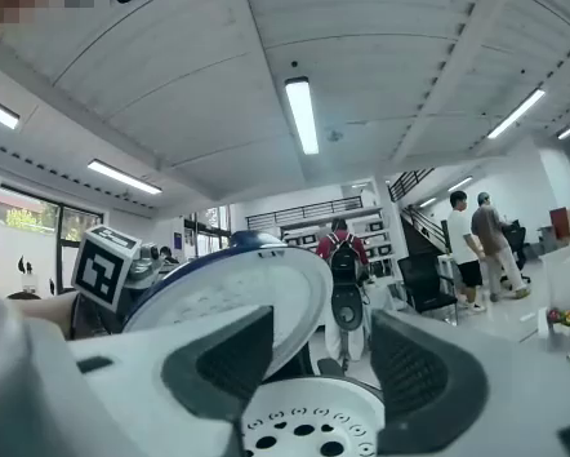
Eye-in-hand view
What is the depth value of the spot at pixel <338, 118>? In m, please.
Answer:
2.187 m
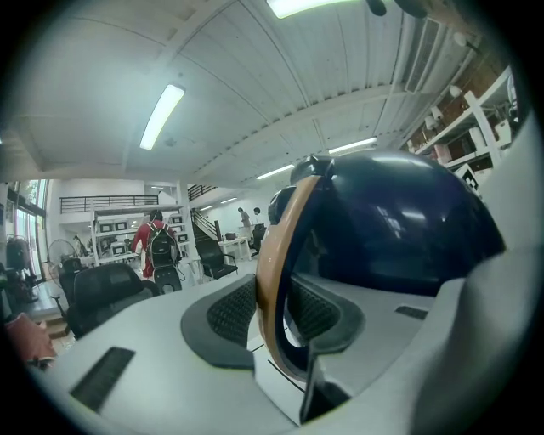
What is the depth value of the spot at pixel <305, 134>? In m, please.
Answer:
2.574 m
